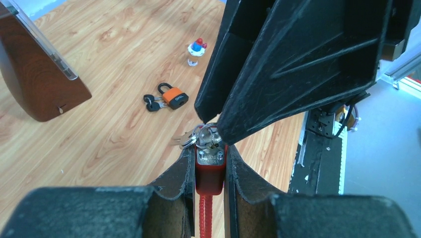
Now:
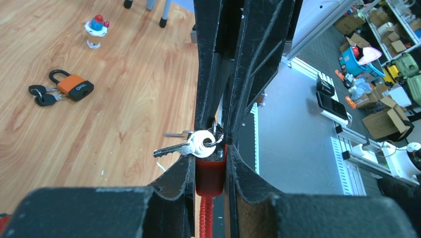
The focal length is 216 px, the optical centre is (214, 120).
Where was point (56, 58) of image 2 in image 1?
[164, 73]
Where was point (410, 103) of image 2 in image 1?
out of view
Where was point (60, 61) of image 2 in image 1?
[166, 76]
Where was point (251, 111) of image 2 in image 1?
[339, 135]
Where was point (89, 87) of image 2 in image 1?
[184, 98]
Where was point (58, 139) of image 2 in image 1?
[158, 139]
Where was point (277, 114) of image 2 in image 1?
[373, 142]
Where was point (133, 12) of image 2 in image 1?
hidden
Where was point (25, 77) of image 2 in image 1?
[142, 88]
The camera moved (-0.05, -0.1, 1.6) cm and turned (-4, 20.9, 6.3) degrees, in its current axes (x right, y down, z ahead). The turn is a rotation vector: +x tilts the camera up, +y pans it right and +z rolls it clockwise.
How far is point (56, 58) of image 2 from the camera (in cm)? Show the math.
Same point in image 1: (164, 73)
Lens distortion: small
Corrected for the turn = (164, 73) rotated by (4, -20.9, -6.3) degrees = (59, 59)
Parallax in x = 59 − 56 = 3 px, too small to triangulate
Estimated depth ≈ 42.5 cm
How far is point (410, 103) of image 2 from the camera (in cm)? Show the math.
Same point in image 1: out of view, so can't triangulate
Estimated depth ≈ 301.6 cm
